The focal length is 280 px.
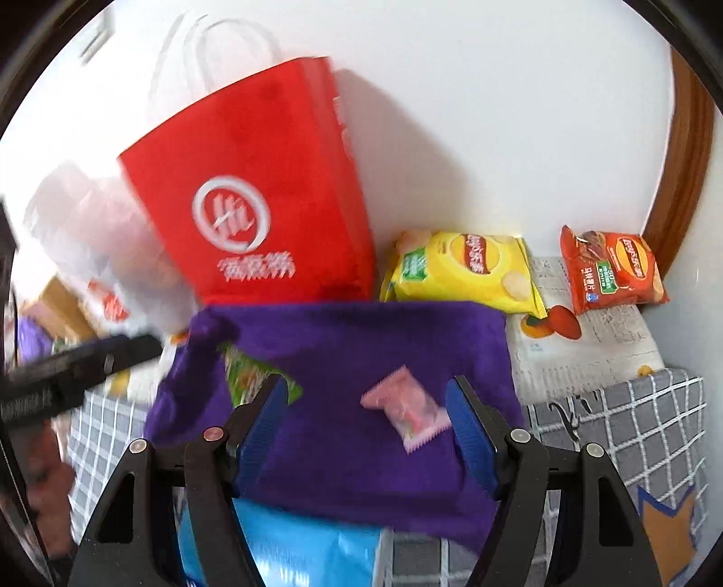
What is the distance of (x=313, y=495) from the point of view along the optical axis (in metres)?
0.188

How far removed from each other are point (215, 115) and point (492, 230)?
13.50 inches

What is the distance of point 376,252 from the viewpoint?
374 millimetres

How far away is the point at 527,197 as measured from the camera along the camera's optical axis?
29.2 cm

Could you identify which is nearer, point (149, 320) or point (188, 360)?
point (188, 360)

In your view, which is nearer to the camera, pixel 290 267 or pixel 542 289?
pixel 290 267

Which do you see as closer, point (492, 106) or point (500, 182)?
point (492, 106)

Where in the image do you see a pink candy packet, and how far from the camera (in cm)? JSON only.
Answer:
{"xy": [407, 412], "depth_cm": 21.1}

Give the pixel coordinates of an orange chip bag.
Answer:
(610, 271)

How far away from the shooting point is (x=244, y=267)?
282 mm

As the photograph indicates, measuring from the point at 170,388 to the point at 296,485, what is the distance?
173mm

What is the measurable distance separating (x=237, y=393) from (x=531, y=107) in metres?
0.425

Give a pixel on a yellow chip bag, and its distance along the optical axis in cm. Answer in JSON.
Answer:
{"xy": [461, 271], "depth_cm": 29.0}

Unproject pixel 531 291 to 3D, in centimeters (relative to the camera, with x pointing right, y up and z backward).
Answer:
(18.5, 1.9, -27.5)

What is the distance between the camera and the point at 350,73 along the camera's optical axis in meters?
0.207

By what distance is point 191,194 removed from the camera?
0.704ft

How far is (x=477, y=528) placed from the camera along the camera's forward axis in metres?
0.131

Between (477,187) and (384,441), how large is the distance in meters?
0.295

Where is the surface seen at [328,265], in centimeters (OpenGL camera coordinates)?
(-3.8, 4.1, -26.5)

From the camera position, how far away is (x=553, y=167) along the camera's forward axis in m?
0.254

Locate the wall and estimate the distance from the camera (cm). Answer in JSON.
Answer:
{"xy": [497, 113], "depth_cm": 22.1}
